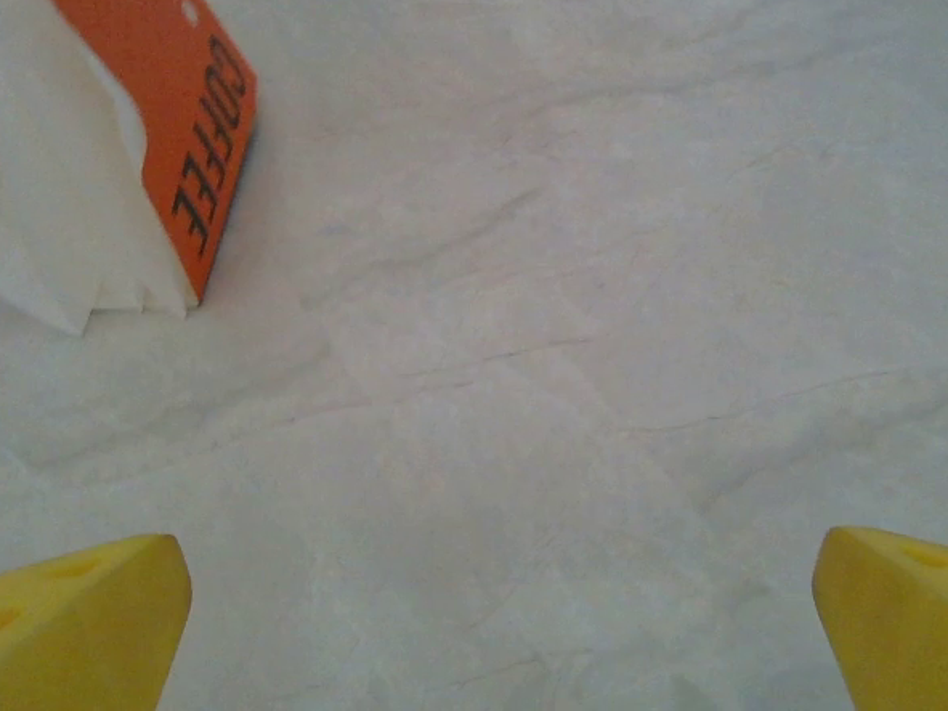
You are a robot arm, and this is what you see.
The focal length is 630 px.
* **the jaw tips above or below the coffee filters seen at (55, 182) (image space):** below
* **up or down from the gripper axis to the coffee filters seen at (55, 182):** up
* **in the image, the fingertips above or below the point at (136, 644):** above
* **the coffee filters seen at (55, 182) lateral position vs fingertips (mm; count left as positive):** 125
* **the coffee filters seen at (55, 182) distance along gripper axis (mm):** 109
